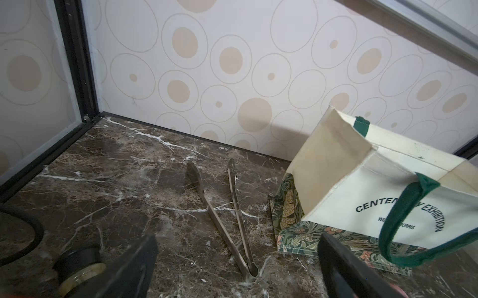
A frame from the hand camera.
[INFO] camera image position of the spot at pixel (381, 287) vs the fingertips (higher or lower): lower
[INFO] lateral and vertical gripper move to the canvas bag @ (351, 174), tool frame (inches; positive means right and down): 5.8, 1.5
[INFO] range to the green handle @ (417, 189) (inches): 7.8
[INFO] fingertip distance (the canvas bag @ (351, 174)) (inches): 7.5
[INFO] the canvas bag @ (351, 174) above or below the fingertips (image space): above
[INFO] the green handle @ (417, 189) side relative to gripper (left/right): right
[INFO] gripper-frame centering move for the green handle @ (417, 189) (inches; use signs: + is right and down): 8.4, 1.7
